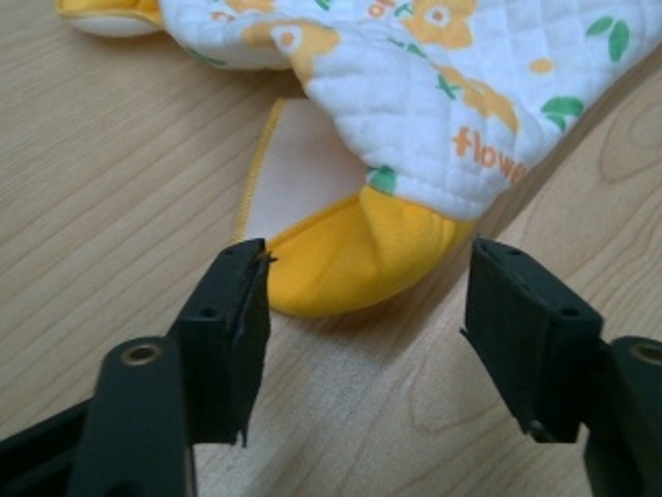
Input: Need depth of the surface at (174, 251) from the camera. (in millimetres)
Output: Roughly 143 millimetres.
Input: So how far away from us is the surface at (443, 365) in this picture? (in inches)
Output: About 4.8 inches from the camera.
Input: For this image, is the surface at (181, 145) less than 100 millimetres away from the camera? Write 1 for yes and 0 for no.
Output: 0
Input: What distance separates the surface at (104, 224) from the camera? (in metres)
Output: 0.149 metres or so.
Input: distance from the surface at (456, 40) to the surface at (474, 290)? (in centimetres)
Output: My estimate is 10.0 centimetres.
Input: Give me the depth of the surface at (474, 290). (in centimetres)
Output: That's 9.5 centimetres.
